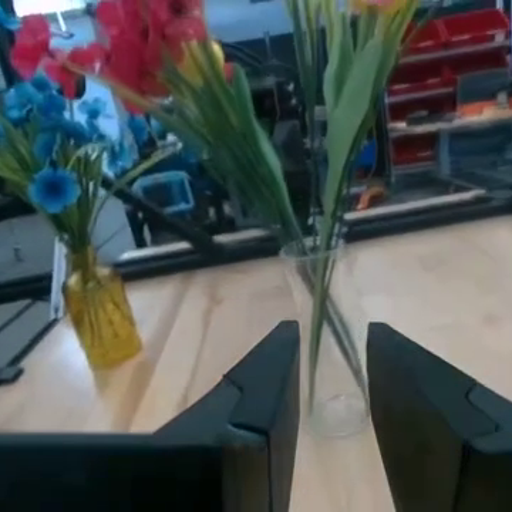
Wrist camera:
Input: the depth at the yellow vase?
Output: 48.8 centimetres.
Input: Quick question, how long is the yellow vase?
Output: 11.1 centimetres.
